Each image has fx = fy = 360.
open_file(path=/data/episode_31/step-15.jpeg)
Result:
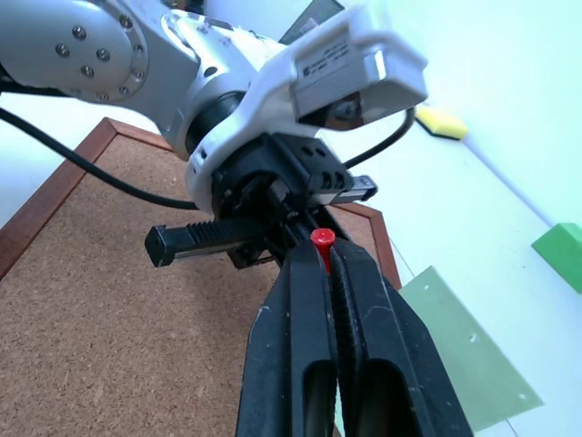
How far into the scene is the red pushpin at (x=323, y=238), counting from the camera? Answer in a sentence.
I'd estimate 9.6 centimeters.
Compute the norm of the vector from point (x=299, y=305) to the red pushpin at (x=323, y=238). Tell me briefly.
roughly 3.2 centimeters
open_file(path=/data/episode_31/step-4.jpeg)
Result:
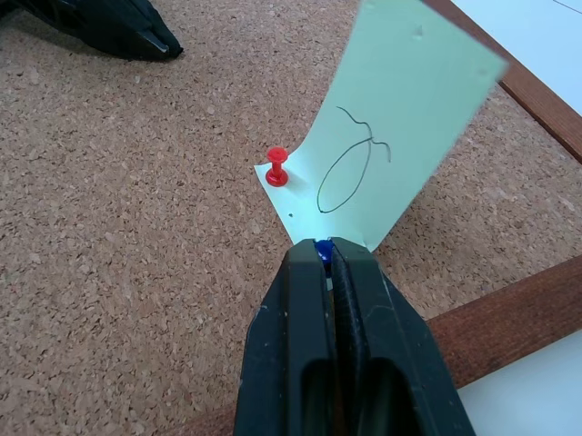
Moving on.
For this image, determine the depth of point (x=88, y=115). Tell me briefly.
About 13.5 centimeters from the camera.
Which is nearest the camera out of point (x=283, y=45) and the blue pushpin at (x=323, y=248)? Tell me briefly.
Going with the blue pushpin at (x=323, y=248).
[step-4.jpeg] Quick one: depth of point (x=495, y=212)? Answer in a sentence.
The camera is 12.2 centimeters from point (x=495, y=212).
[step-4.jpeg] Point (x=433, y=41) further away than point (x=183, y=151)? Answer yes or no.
No.
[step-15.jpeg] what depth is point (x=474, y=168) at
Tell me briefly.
Around 66.3 centimeters.
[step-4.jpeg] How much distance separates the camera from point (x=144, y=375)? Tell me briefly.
Looks like 8.9 centimeters.
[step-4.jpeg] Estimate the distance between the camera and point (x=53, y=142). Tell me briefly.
Close to 12.7 centimeters.
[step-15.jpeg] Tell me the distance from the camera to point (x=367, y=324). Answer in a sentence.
It's about 6.4 centimeters away.
